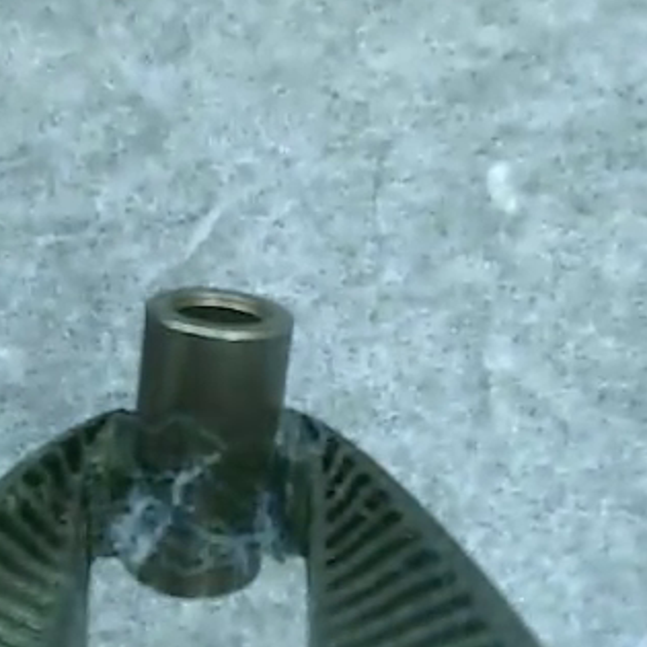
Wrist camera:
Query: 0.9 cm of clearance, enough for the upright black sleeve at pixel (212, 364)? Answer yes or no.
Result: No
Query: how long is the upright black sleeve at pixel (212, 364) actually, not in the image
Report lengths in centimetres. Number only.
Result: 3.7
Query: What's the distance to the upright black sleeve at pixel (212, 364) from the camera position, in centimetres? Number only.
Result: 10.6
